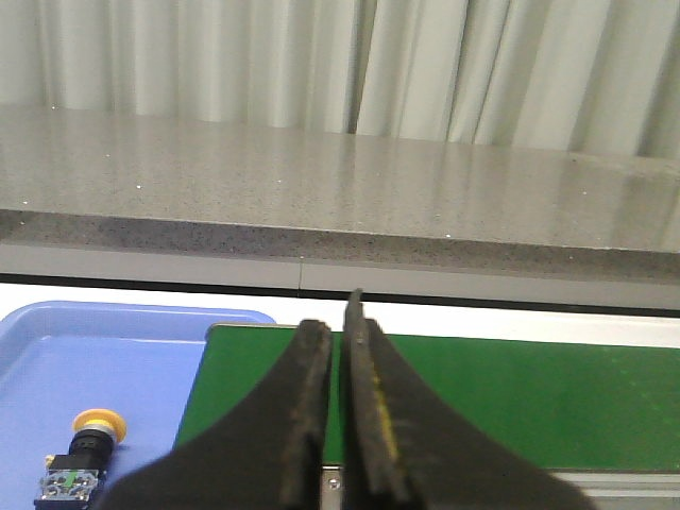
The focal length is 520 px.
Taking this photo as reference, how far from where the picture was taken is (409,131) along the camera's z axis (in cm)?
118.0

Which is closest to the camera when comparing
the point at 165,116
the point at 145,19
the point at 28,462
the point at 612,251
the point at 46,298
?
the point at 28,462

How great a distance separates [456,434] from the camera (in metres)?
0.069

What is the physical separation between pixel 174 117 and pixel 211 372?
87.2cm

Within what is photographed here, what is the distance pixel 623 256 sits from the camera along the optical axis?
0.650 m

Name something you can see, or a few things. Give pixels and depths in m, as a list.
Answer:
- blue tray (129,351): 0.520 m
- button (84,457): 0.370 m
- green conveyor belt (530,394): 0.407 m

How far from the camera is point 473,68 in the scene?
1134 millimetres

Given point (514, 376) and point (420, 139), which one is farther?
point (420, 139)

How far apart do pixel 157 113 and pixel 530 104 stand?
829mm

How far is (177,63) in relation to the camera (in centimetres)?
110.1

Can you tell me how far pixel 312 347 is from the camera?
9.8cm

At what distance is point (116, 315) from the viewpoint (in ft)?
1.743

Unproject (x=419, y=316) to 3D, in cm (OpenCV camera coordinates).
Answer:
(9.5, 10.3, 63.4)

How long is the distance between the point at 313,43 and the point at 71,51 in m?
0.486

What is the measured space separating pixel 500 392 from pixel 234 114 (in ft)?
2.961

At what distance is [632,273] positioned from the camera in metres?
0.661

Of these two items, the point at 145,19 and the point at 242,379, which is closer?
the point at 242,379

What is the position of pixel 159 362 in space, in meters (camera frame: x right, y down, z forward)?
(-0.175, 0.127, 0.507)
